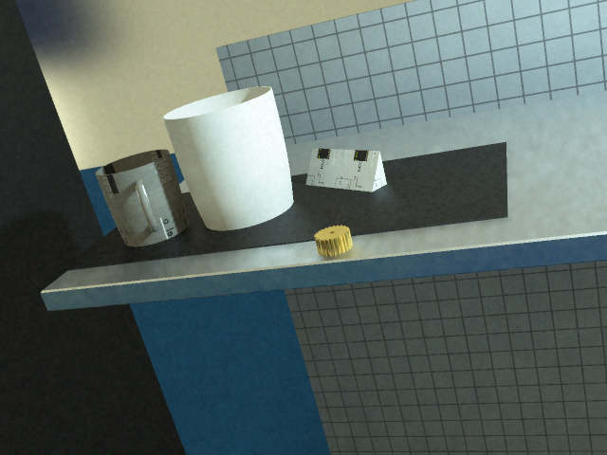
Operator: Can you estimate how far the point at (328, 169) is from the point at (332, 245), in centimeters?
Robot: 24 cm
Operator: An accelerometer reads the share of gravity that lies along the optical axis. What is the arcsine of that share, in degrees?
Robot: 20 degrees
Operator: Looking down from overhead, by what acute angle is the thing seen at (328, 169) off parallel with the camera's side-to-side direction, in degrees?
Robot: 49 degrees
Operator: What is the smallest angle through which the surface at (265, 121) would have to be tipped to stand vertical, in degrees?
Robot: 1 degree
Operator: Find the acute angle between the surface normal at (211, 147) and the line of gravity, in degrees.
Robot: 89 degrees
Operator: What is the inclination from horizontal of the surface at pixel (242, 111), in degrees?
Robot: 90 degrees
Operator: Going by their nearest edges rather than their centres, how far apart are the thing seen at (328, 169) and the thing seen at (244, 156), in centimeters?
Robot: 4 cm
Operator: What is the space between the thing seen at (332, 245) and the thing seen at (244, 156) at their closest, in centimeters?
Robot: 13 cm
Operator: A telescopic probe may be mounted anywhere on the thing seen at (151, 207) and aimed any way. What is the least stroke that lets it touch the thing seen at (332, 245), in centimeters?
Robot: 22 cm
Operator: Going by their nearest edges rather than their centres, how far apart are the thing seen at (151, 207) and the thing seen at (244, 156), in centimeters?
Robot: 1 cm
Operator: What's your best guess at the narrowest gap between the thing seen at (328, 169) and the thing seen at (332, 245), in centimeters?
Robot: 14 cm
